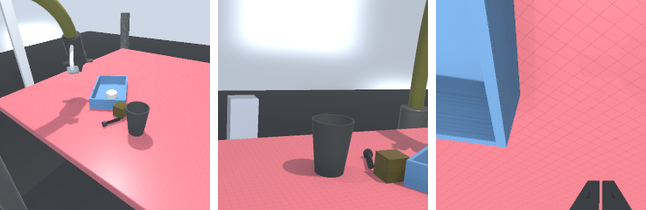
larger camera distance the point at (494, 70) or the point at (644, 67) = point at (644, 67)
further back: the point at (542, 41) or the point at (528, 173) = point at (528, 173)
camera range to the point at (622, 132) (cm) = 31
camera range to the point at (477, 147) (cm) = 38
